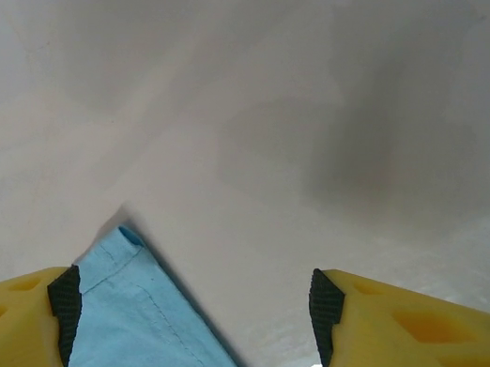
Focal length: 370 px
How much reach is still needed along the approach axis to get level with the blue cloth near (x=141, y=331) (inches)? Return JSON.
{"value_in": 1.5}
